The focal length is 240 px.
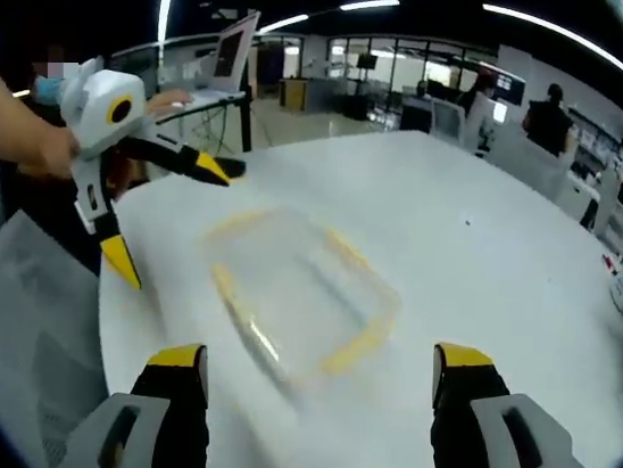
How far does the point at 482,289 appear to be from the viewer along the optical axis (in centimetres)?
26.6

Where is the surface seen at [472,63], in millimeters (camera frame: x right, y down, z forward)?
(3410, -3668, 3307)

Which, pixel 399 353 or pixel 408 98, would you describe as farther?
pixel 408 98

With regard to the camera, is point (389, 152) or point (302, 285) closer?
point (302, 285)

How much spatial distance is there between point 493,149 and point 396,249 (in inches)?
43.31

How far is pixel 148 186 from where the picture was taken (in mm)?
453

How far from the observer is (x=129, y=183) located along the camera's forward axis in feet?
0.678

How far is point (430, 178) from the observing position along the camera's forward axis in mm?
542

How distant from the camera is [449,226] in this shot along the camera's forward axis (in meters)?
0.379

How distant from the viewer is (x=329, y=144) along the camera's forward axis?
68.6 centimetres

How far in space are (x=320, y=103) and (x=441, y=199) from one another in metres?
4.699

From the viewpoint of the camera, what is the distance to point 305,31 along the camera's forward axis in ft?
14.109

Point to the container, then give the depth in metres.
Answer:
[297,290], 0.264 metres

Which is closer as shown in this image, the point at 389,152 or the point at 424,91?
the point at 389,152

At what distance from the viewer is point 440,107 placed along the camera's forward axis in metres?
1.470

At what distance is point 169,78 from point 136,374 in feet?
19.523

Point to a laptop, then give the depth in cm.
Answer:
[231, 55], 55.1 cm

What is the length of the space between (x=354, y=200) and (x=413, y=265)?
0.169 metres

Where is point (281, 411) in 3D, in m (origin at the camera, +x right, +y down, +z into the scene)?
(-0.026, 0.148, 0.160)
